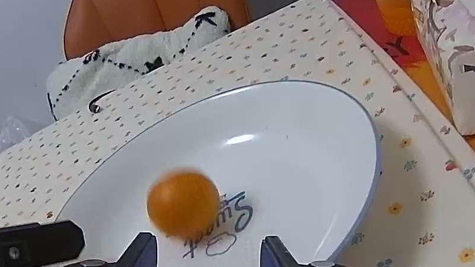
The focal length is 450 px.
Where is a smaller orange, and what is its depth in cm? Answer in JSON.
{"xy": [182, 199], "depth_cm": 23.5}
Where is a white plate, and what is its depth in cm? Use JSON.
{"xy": [291, 151], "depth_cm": 26.9}
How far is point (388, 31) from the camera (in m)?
0.369
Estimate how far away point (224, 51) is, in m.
0.505
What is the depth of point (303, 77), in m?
0.369
